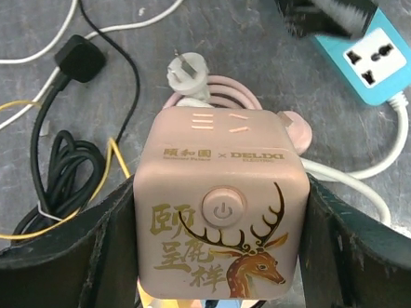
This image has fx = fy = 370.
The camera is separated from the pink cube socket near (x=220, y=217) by 11.3 centimeters.
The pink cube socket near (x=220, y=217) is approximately 5.3 centimeters in width.
